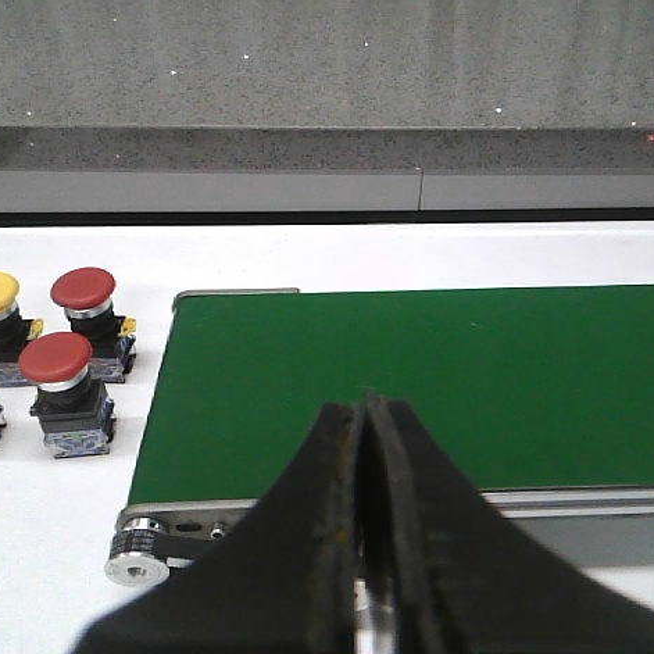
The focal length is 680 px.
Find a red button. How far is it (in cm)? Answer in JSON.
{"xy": [85, 286], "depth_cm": 43.0}
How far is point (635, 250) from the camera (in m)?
0.586
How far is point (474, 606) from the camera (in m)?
0.060
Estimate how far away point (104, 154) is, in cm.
57.5
